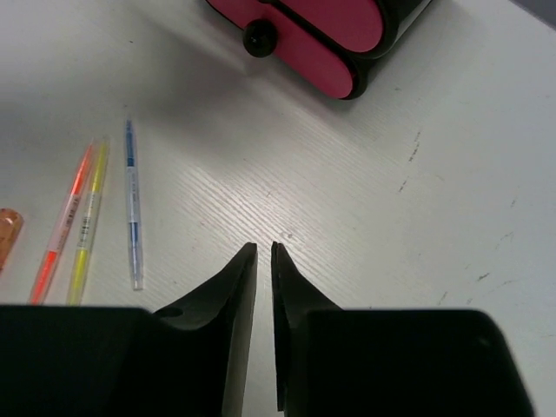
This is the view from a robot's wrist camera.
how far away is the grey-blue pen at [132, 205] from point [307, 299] That's roughly 9.2 in.
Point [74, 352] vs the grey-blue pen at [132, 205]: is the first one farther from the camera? No.
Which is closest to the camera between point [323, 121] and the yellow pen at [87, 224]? The yellow pen at [87, 224], it seems.
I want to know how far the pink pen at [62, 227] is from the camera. The camera is 10.6 in from the pink pen at [62, 227].
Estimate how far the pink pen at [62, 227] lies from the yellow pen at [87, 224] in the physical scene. About 0.8 in, straight-line.
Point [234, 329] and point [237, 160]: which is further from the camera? It would be point [237, 160].
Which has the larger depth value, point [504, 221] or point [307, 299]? Point [504, 221] lies farther out.
